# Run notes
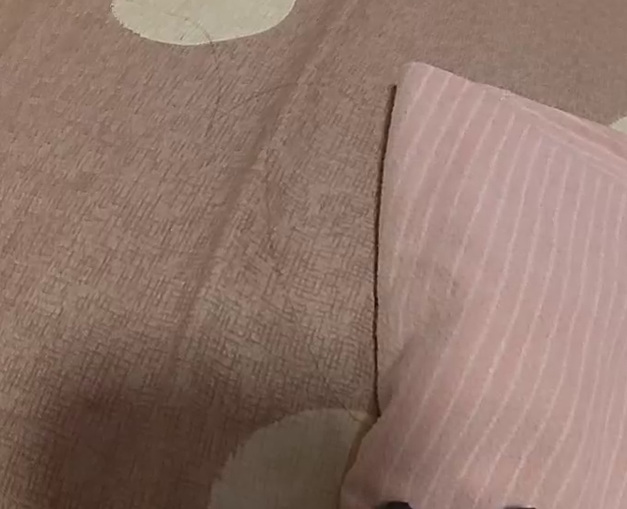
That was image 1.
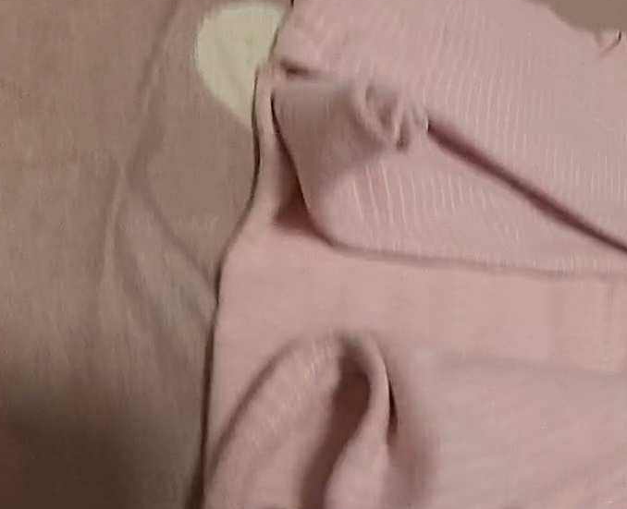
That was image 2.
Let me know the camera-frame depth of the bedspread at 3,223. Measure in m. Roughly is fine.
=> 0.14 m
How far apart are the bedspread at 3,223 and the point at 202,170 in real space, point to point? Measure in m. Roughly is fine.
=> 0.06 m
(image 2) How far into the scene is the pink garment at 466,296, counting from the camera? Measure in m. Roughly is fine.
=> 0.20 m
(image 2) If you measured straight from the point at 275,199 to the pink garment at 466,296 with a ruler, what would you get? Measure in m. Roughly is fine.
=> 0.08 m
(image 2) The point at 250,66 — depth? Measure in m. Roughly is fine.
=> 0.21 m
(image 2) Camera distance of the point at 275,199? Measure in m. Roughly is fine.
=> 0.18 m
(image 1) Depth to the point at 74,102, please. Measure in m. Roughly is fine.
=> 0.16 m
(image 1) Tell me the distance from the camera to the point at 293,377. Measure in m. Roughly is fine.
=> 0.12 m
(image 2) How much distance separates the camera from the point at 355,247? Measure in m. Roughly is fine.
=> 0.18 m
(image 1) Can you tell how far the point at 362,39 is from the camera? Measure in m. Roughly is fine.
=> 0.19 m
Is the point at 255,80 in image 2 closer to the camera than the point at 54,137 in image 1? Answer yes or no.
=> no
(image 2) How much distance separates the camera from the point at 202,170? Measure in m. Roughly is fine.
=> 0.18 m
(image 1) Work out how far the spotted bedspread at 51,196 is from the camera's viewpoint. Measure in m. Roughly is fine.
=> 0.14 m
